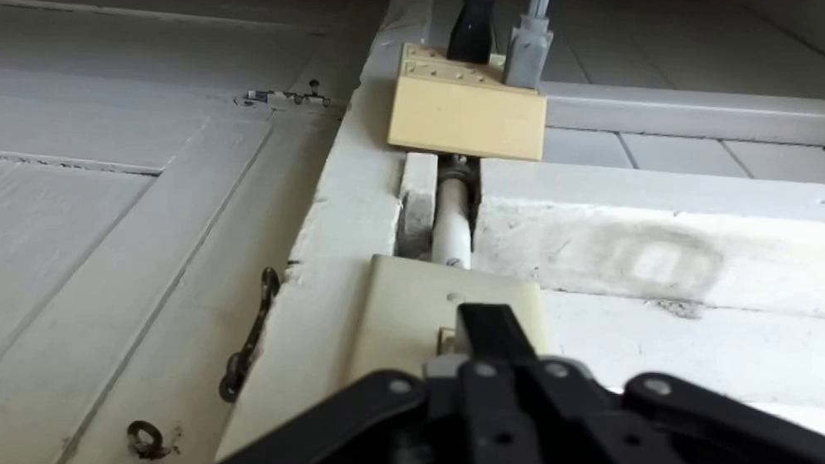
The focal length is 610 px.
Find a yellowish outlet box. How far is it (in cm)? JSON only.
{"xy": [460, 113], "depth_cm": 33.9}
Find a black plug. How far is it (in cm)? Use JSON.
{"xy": [471, 34], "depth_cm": 37.4}
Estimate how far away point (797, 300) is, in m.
0.310
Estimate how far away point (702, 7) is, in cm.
94.8
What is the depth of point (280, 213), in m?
0.410
